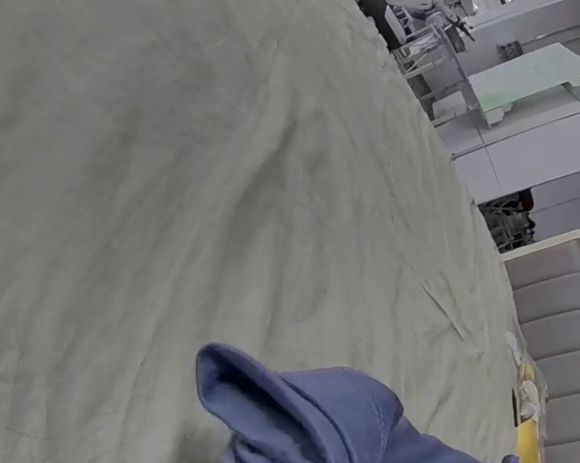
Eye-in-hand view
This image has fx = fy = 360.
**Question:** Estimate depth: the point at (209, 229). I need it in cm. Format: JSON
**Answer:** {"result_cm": 19}

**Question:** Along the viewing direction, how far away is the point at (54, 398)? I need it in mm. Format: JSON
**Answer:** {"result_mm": 102}

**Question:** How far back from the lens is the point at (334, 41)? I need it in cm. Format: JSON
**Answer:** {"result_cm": 55}

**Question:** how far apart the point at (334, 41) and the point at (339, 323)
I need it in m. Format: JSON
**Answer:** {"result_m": 0.48}

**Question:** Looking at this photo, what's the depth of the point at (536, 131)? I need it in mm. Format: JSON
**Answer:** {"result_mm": 3022}

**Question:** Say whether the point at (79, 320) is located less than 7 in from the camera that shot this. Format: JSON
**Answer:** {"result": true}

